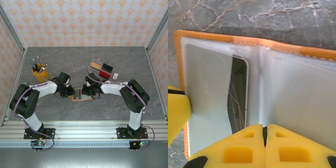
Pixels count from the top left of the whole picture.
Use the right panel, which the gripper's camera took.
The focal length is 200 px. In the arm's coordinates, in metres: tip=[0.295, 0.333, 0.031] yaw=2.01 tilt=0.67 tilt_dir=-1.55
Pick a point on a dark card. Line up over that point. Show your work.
Dark card: pixel (238, 87)
Spot straight below the gripper: (277, 126)
Error right in the picture ~ -0.025 m
Error up in the picture ~ 0.016 m
Picture right, in the arm's axes = (cos(yaw), sin(yaw)) = (cos(2.01), sin(2.01)) = (-0.425, 0.905)
Picture up, in the arm's axes = (-sin(yaw), cos(yaw)) = (-0.905, -0.425)
Move = error right * picture right + error up * picture up = -0.025 * (-0.425, 0.905) + 0.016 * (-0.905, -0.425) = (-0.004, -0.029) m
New position = tip + move = (0.295, 0.333) + (-0.004, -0.029) = (0.291, 0.304) m
Length of the move = sqrt((-0.004)**2 + (-0.029)**2) = 0.029 m
Lined up already (within 0.02 m)? 0.029 >= 0.02, so no
